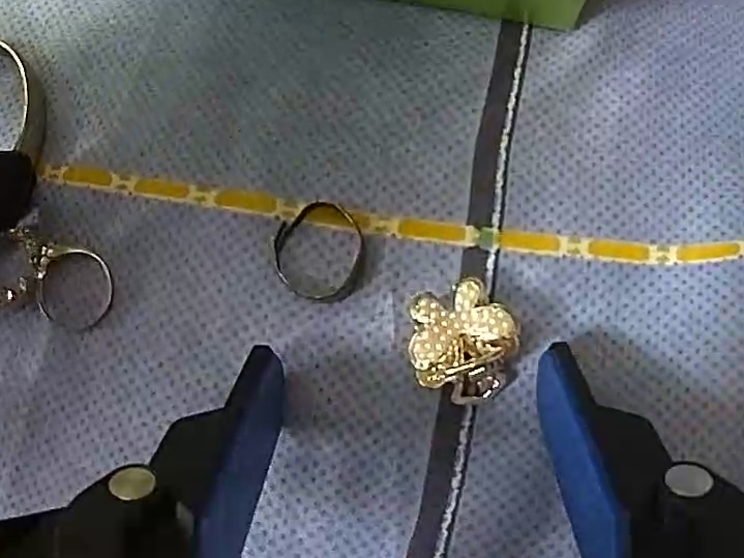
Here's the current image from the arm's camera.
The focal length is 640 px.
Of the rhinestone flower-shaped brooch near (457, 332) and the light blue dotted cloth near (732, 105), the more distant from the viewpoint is the light blue dotted cloth.
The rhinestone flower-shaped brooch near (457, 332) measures 2.3cm across.
